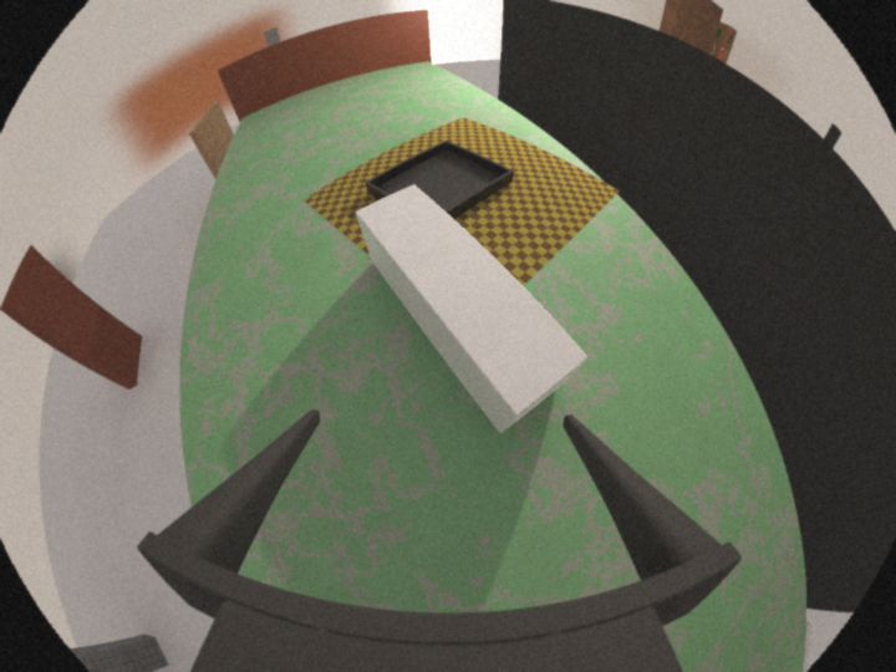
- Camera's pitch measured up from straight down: 26 deg
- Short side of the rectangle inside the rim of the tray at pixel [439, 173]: 11.5 centimeters
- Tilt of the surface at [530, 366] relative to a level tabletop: 0 deg
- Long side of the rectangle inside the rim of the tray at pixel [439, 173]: 13.7 centimeters
